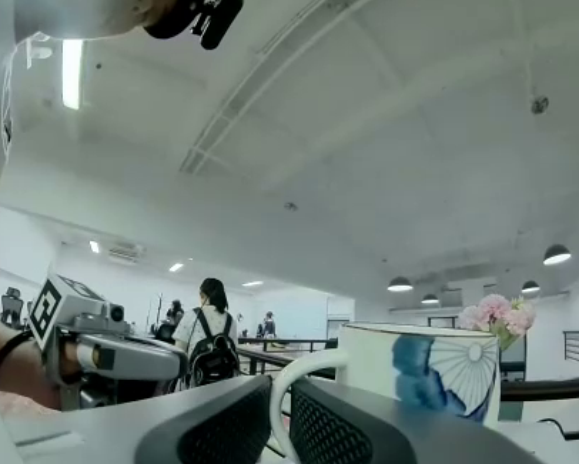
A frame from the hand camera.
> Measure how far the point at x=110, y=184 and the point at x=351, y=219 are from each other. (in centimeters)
408.6 centimeters
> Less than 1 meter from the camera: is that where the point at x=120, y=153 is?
No
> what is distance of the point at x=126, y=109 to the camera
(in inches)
84.5 inches
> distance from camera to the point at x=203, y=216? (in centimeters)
320.2 centimeters
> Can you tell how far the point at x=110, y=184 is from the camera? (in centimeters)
248.7 centimeters
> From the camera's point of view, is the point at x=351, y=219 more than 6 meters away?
No
